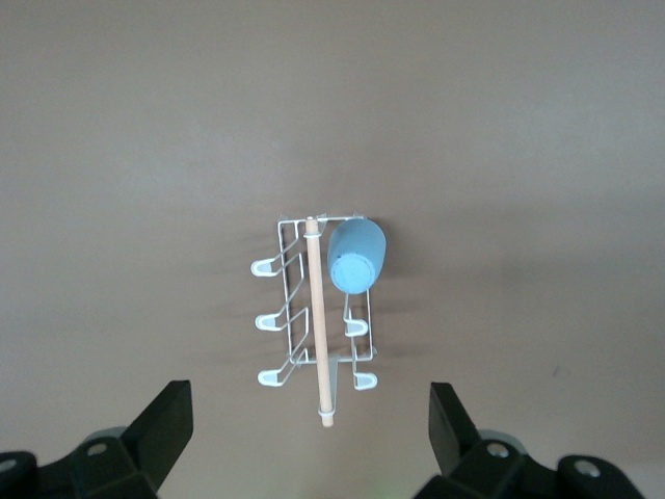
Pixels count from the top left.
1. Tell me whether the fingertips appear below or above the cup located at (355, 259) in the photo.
The fingertips appear below the cup located at (355, 259) in the photo.
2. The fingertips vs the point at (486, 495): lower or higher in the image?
In the image, the fingertips appear higher than the point at (486, 495).
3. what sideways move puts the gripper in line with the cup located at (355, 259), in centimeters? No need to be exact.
Approximately 3 cm to the right.
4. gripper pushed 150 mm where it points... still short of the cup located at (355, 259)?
Yes
